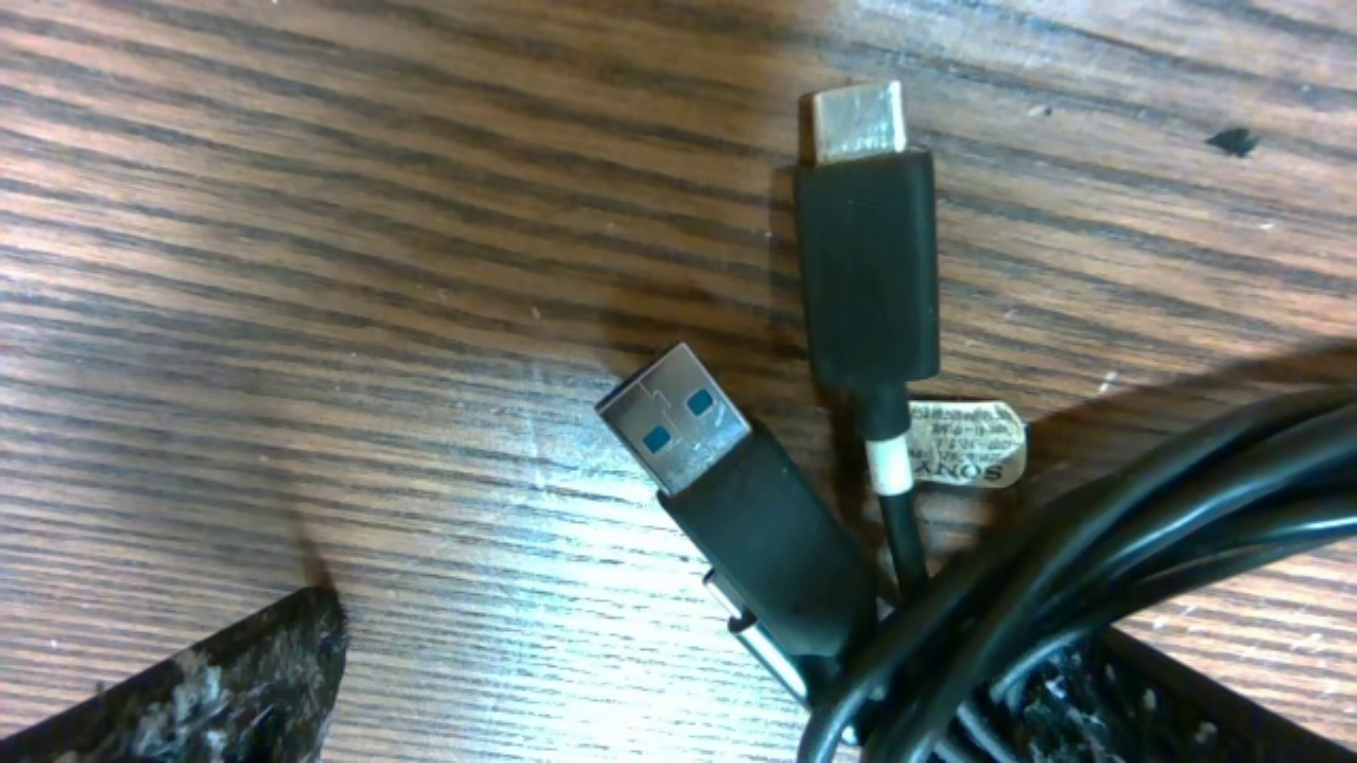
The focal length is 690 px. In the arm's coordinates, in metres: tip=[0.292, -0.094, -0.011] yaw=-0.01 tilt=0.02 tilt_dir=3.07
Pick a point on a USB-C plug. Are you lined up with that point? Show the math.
USB-C plug: pixel (868, 213)
Where the gripper would land: (674, 622)
Error right in the picture ≈ 0.018 m
Error up in the picture ≈ 0.058 m
Picture right, in the arm's axes = (cos(yaw), sin(yaw)) = (cos(-0.01), sin(-0.01)) = (1.000, -0.010)
Picture up, in the arm's axes = (-sin(yaw), cos(yaw)) = (0.010, 1.000)
Move = error right × picture right + error up × picture up = 0.018 × (1.000, -0.010) + 0.058 × (0.010, 1.000) = (0.019, 0.058) m
Target = tip + move = (0.292, -0.094) + (0.019, 0.058) = (0.311, -0.036) m
Distance to move = √(0.019² + 0.058²) = 0.061 m
Lined up (within 0.02 m)? 0.061 ≥ 0.02, so no
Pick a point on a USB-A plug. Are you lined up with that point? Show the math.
USB-A plug: pixel (700, 458)
Where the gripper would land: (674, 622)
Error right in the picture ≈ 0.003 m
Error up in the picture ≈ 0.032 m
Picture right, in the arm's axes = (cos(yaw), sin(yaw)) = (cos(-0.01), sin(-0.01)) = (1.000, -0.010)
Picture up, in the arm's axes = (-sin(yaw), cos(yaw)) = (0.010, 1.000)
Move = error right × picture right + error up × picture up = 0.003 × (1.000, -0.010) + 0.032 × (0.010, 1.000) = (0.003, 0.032) m
Target = tip + move = (0.292, -0.094) + (0.003, 0.032) = (0.295, -0.062) m
Distance to move = √(0.003² + 0.032²) = 0.032 m
Lined up (within 0.02 m)? 0.032 ≥ 0.02, so no
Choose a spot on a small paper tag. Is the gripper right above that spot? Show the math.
Small paper tag: pixel (965, 450)
Where the gripper would land: (674, 622)
Error right in the picture ≈ 0.035 m
Error up in the picture ≈ 0.029 m
Picture right, in the arm's axes = (cos(yaw), sin(yaw)) = (cos(-0.01), sin(-0.01)) = (1.000, -0.010)
Picture up, in the arm's axes = (-sin(yaw), cos(yaw)) = (0.010, 1.000)
Move = error right × picture right + error up × picture up = 0.035 × (1.000, -0.010) + 0.029 × (0.010, 1.000) = (0.035, 0.029) m
Target = tip + move = (0.292, -0.094) + (0.035, 0.029) = (0.327, -0.065) m
Distance to move = √(0.035² + 0.029²) = 0.045 m
Lined up (within 0.02 m)? 0.045 ≥ 0.02, so no
